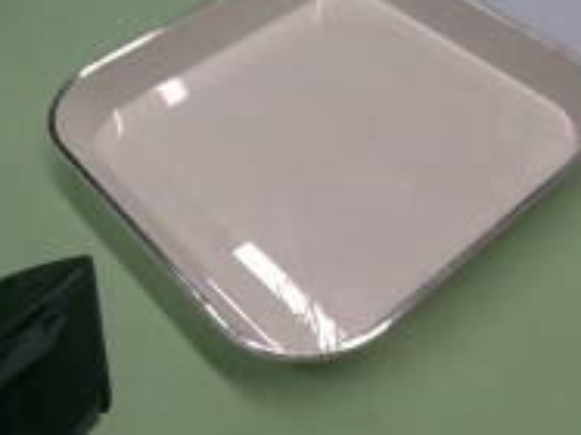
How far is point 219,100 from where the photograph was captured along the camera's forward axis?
0.867ft

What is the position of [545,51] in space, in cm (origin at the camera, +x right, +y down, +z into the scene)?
(9.1, -6.0, 23.4)

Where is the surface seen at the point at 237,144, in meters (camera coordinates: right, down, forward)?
(-0.018, -0.026, 0.248)

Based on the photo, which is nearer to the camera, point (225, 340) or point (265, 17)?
point (225, 340)

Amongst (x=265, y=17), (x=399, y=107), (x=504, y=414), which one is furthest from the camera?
(x=265, y=17)

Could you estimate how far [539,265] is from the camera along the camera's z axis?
0.198 meters

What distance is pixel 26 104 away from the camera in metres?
0.279

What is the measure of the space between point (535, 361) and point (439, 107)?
0.105 m

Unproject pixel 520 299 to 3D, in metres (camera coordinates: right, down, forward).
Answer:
(0.068, 0.024, 0.192)

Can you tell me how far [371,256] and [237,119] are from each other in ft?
0.264

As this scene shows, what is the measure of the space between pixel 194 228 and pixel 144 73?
0.072 m

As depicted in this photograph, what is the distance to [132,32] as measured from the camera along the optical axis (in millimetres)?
299

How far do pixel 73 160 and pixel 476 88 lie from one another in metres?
0.143

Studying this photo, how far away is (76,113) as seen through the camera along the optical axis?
249 millimetres

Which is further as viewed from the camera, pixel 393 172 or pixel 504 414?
pixel 393 172

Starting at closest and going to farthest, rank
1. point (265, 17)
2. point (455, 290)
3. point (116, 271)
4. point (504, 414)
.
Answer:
point (504, 414) < point (455, 290) < point (116, 271) < point (265, 17)

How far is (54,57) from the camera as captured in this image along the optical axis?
0.294 m

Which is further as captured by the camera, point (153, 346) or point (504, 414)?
point (153, 346)

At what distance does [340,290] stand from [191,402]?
53mm

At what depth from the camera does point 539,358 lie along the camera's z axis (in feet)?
0.591

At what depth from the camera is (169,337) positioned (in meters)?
0.204

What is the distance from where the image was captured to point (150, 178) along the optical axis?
244 millimetres
